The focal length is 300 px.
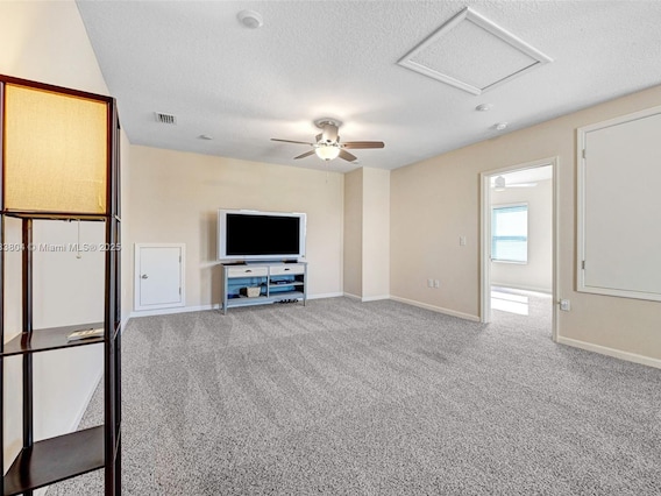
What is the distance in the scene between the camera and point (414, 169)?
17.4ft

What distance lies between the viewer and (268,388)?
7.54 feet

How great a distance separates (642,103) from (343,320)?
154 inches

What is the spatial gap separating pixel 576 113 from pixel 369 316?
348 cm

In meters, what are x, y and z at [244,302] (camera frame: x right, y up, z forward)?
(-1.33, -0.85, 4.78)

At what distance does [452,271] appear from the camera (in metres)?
4.56

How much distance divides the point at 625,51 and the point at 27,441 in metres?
4.04

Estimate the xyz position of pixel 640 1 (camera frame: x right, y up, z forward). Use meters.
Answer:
(1.84, 1.46, 1.70)

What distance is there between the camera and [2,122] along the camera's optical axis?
0.93 metres

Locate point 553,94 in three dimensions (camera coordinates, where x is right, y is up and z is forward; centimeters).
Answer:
(212, 145, 276)

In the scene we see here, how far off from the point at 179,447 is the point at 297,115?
305 centimetres

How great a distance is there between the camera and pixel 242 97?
9.68 ft

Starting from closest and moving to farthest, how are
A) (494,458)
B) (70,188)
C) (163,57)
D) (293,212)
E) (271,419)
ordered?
(70,188), (494,458), (271,419), (163,57), (293,212)

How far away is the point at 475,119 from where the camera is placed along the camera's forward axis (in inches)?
132

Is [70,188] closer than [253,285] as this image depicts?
Yes

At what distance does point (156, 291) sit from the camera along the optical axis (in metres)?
4.57

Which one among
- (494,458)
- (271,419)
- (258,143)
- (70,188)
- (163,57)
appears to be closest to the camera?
(70,188)

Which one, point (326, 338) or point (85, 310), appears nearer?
point (85, 310)

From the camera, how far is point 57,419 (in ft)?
5.31

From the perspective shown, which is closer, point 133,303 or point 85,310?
point 85,310

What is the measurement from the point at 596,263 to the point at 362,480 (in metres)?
3.17

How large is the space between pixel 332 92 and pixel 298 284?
3315 mm

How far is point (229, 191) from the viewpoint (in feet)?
16.8
